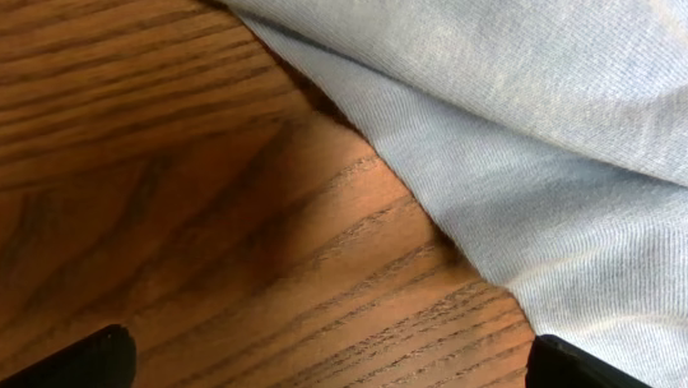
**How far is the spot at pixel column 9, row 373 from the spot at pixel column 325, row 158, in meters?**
0.102

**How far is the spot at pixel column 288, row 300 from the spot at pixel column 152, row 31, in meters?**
0.076

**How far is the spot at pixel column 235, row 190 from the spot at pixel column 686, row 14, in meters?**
0.126

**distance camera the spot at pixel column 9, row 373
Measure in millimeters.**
106

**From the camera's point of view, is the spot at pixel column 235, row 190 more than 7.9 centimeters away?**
yep

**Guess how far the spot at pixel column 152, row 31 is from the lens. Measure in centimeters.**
9.7

